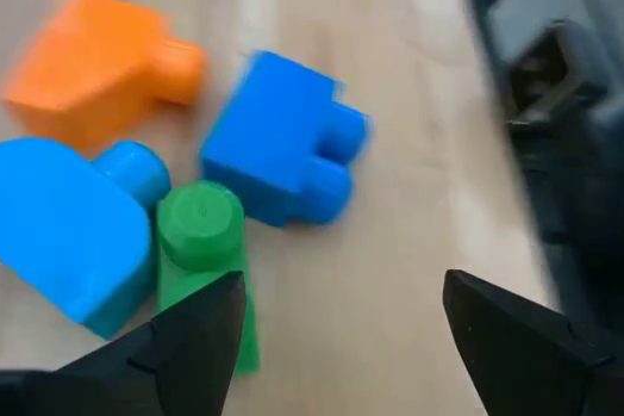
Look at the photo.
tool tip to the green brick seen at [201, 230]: 4.2 cm
